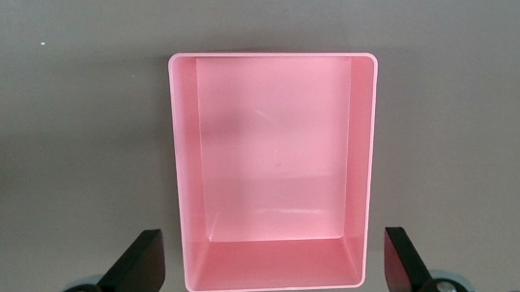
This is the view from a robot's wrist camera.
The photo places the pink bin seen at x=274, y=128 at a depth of 553 millimetres.
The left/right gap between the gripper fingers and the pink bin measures 23 millimetres to the left.
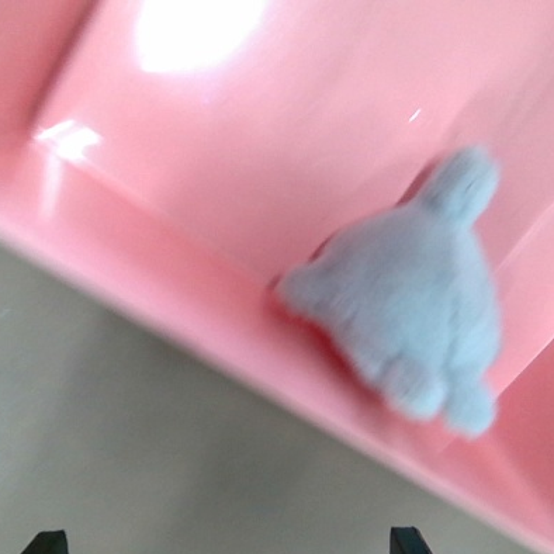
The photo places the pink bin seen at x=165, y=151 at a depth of 258 millimetres.
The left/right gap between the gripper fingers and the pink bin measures 36 millimetres to the left.
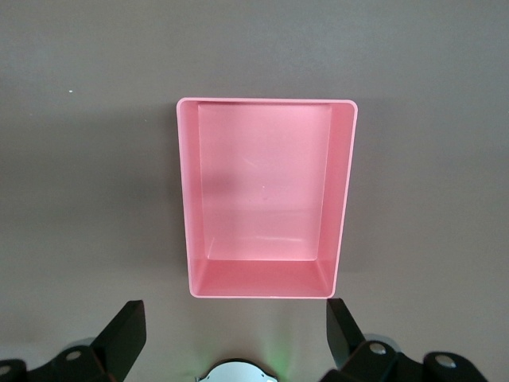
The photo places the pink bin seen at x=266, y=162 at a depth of 536 millimetres.
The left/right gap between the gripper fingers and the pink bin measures 31 millimetres to the right.
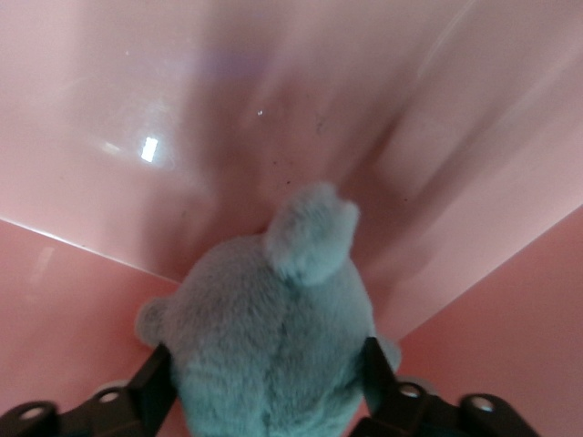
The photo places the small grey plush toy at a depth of 128 millimetres.
